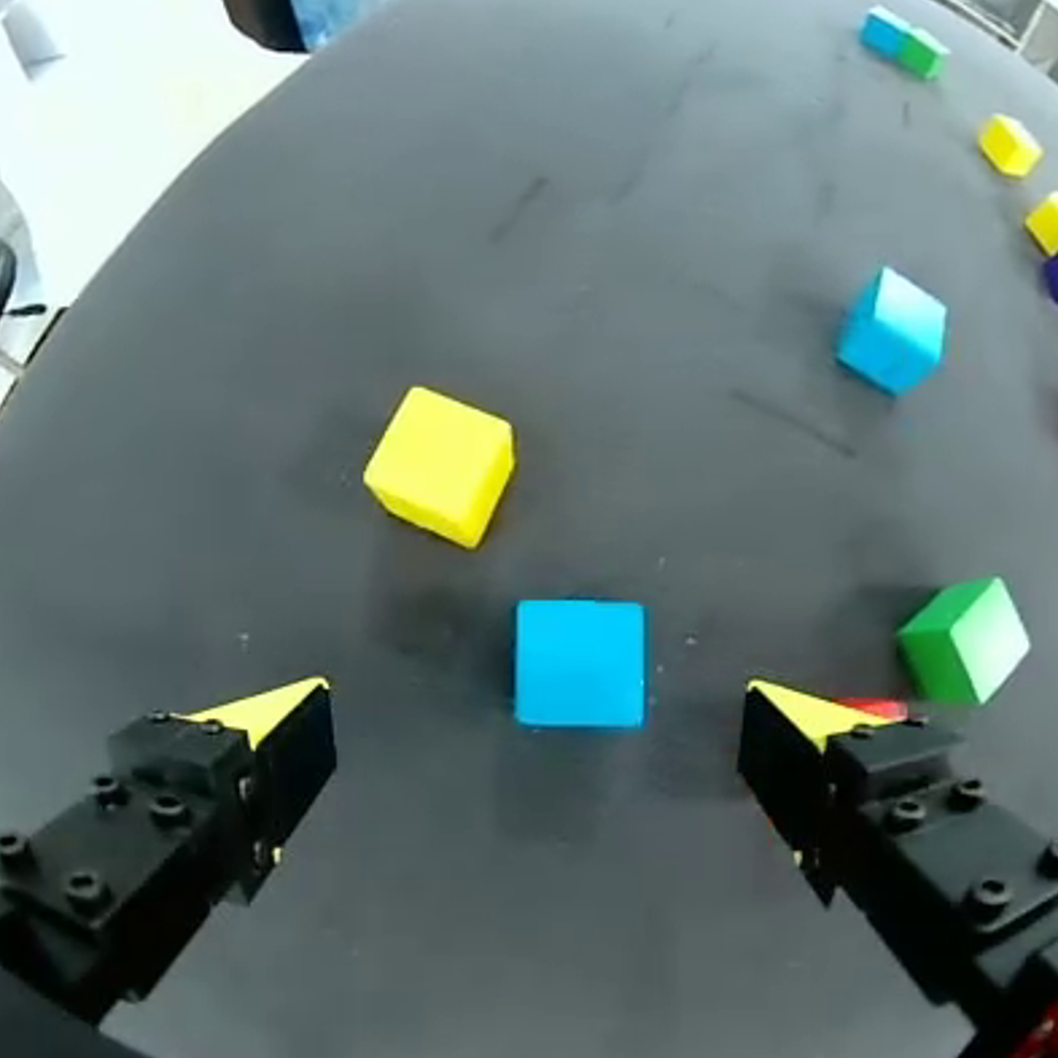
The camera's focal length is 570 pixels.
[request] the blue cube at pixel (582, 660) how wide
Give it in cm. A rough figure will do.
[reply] about 3 cm
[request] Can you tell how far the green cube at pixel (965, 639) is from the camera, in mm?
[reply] about 128 mm
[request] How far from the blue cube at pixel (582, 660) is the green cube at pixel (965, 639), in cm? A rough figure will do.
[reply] about 12 cm
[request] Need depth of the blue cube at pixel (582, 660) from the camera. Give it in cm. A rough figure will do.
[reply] about 13 cm
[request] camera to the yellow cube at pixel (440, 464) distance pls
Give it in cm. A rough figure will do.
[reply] about 14 cm
